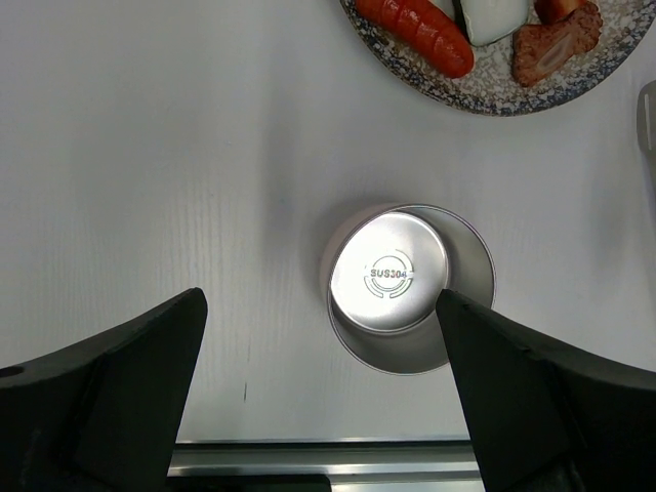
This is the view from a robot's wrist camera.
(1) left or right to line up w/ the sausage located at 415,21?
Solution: Right.
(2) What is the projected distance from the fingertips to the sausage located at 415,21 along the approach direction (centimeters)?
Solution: About 20.5 cm.
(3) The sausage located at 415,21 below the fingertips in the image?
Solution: No.
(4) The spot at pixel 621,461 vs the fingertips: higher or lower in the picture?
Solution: Lower.
